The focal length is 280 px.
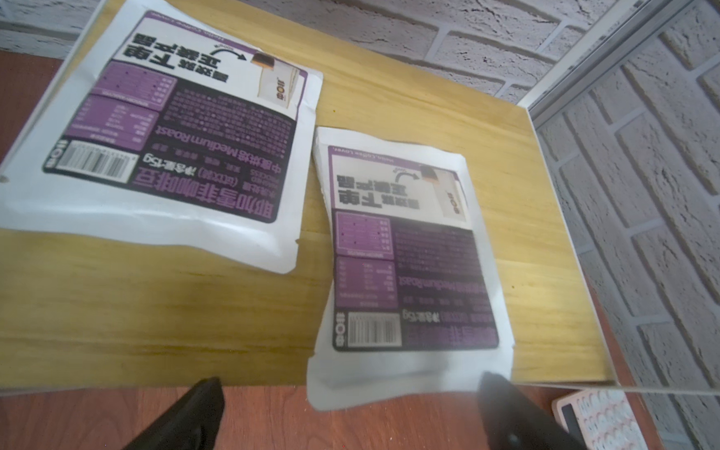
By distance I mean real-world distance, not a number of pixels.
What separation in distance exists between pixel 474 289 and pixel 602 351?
9.6cm

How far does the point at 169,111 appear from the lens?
0.388ft

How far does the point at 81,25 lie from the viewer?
0.883ft

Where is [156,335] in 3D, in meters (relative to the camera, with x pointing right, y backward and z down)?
(-0.070, -0.093, 0.036)

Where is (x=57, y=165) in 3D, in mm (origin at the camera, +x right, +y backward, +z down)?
(-107, -95, -20)

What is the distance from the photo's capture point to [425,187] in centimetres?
16.0

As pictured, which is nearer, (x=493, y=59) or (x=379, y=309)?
(x=379, y=309)

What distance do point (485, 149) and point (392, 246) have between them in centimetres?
11.7

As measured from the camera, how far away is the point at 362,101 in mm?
175

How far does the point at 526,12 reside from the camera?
0.360 metres

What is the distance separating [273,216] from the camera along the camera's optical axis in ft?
0.387

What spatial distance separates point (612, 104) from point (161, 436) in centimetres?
61.5

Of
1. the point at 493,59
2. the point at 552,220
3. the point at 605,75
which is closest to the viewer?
the point at 552,220

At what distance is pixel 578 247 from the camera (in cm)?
48.6

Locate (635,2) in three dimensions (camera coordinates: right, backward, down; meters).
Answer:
(0.365, -0.381, -0.277)

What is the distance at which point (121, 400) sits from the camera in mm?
200

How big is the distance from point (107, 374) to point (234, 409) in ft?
0.560

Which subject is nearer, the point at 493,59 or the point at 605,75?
the point at 493,59

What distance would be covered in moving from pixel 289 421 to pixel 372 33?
0.398 meters

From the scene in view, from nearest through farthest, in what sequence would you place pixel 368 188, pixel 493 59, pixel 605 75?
pixel 368 188, pixel 493 59, pixel 605 75

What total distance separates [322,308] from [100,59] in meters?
0.140

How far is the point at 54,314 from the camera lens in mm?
86
